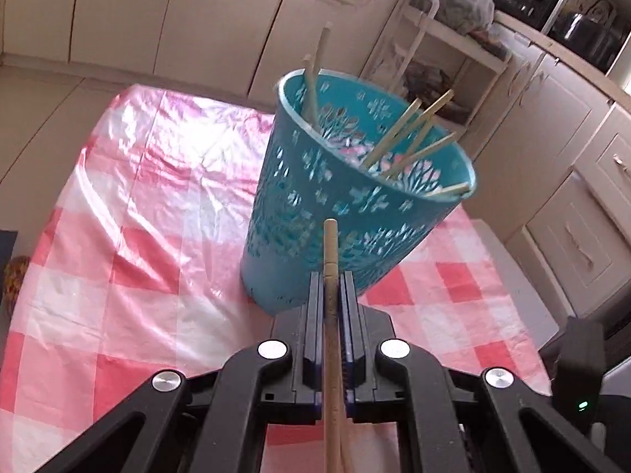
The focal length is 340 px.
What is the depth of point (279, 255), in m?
0.209
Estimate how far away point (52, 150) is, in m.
0.745
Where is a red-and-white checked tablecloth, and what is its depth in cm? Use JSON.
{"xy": [118, 279], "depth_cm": 21.1}
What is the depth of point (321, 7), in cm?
100.4
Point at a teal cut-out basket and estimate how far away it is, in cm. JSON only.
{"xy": [355, 196], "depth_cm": 15.9}
